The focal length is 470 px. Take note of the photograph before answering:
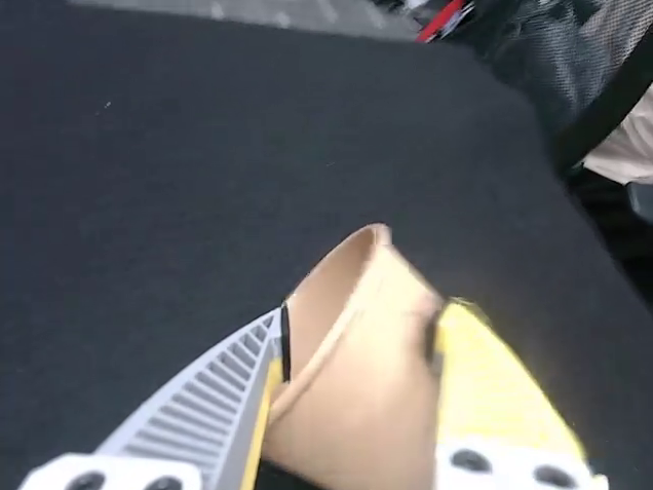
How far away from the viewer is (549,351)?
0.202 metres

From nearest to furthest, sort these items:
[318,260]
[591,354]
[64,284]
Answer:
[64,284], [318,260], [591,354]

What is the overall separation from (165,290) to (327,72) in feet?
0.409

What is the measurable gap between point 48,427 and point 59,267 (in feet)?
0.144

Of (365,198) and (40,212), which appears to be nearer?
(40,212)

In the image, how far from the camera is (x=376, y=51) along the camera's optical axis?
0.231 meters

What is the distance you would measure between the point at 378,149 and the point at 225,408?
14.1 cm

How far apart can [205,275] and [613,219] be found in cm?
23.0

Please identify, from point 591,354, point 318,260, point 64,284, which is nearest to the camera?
point 64,284

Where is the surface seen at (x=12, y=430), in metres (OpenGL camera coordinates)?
(-0.076, -0.045, -0.112)

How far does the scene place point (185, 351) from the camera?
0.447 ft

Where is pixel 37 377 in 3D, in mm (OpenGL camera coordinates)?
(-74, -34, -118)

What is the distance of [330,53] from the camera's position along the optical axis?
21.6 centimetres

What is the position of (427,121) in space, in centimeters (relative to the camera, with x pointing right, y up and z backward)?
(4.9, 6.0, -22.7)

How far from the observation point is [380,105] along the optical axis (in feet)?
0.711

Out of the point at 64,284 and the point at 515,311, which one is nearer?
the point at 64,284

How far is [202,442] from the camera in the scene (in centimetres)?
8.3

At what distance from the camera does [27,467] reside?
11.2cm

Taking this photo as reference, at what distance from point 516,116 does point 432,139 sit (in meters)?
0.072

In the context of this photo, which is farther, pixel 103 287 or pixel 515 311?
pixel 515 311

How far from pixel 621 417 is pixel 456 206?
11.5cm

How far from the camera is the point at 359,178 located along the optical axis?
0.193 m

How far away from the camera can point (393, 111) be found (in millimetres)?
219
